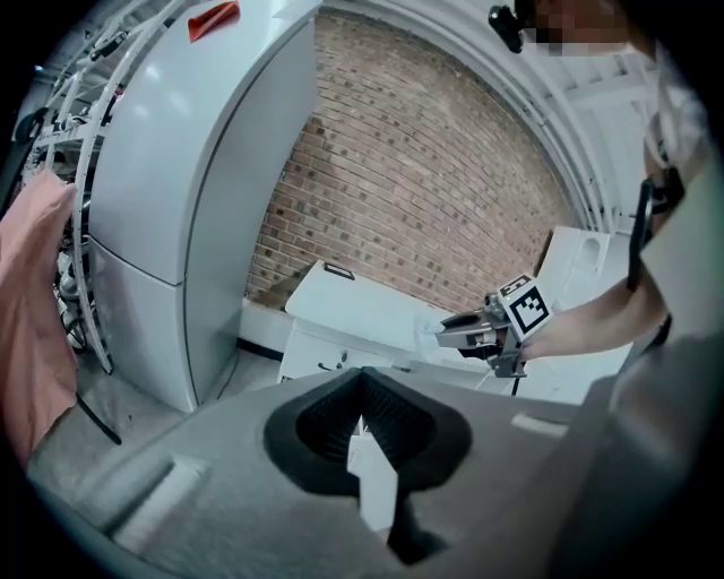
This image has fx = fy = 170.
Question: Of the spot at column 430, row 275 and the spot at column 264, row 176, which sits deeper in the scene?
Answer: The spot at column 430, row 275.

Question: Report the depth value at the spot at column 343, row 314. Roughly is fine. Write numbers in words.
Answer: Eighteen inches.

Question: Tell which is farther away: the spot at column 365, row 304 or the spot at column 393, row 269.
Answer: The spot at column 393, row 269.

